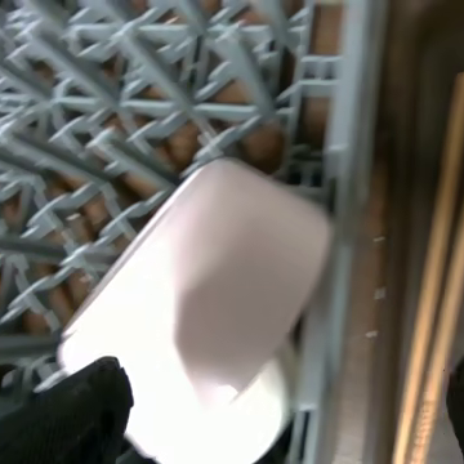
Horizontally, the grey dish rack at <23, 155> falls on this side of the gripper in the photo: left
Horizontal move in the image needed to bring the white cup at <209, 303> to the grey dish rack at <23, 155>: left.
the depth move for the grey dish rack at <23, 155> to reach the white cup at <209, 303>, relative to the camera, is closer
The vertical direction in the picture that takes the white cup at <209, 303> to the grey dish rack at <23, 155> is up.
